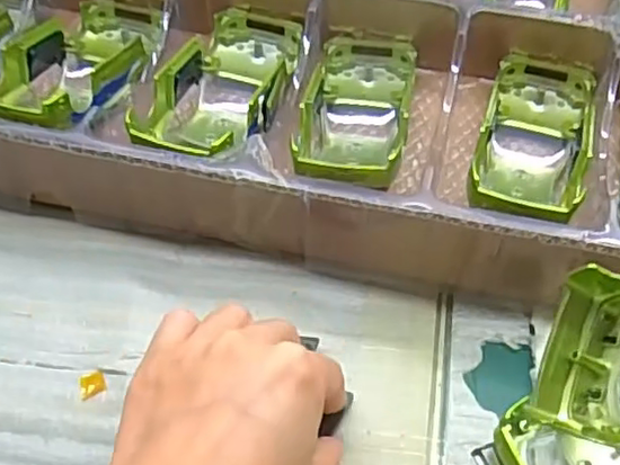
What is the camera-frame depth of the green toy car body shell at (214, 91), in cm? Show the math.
Edge pixels: (278, 18), (176, 152)
Real size across the line of sight ≈ 9.0 cm
Size in the image = √((278 - 176)² + (152 - 18)²) = 168 px
Focal length ≈ 710 px
Depth = focal length × real size / size in the image = 710 × 9.0 / 168 = 38.0 cm
